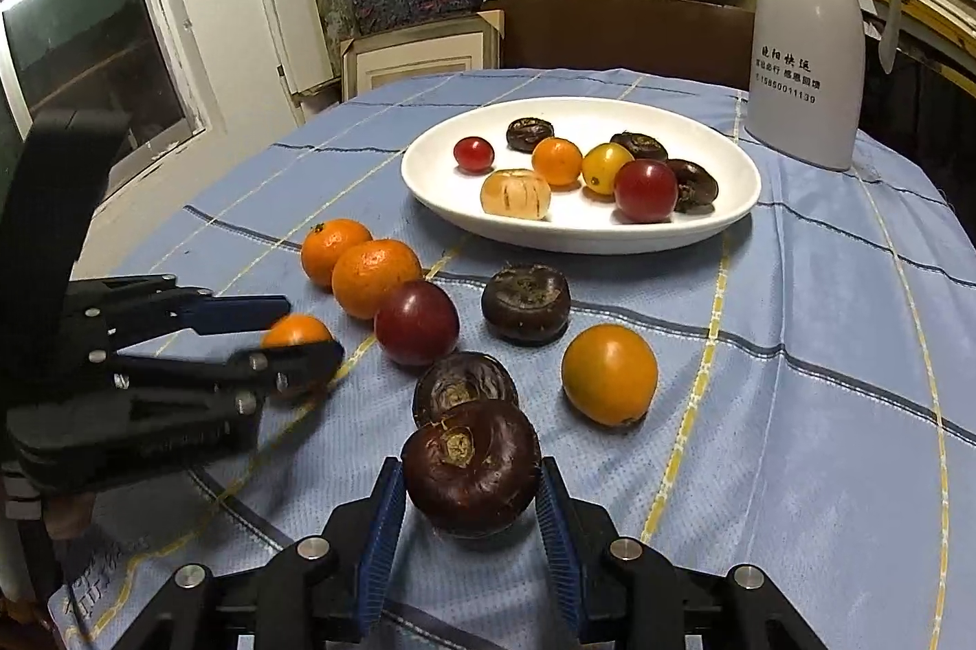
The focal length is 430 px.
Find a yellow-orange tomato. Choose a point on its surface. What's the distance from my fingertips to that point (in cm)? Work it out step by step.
Where the fingertips would meet: pixel (475, 479), depth ≈ 12.9 cm
Yellow-orange tomato: pixel (607, 367), depth ≈ 14.2 cm
Ahead = object depth − fingertip depth = 14.2 − 12.9 = 1.3 cm
Right of the fingertips ≈ 4.6 cm
Down from the fingertips ≈ -3.5 cm
Distance = √(ahead² + right² + down²) = √(1.3² + 4.6² + (-3.5)²) = 5.9 cm
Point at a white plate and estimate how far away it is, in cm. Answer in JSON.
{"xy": [425, 171], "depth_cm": 28.4}
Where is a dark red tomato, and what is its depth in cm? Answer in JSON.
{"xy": [646, 187], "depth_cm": 20.6}
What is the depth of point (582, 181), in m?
0.274
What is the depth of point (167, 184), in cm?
98.3
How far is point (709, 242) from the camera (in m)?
0.226
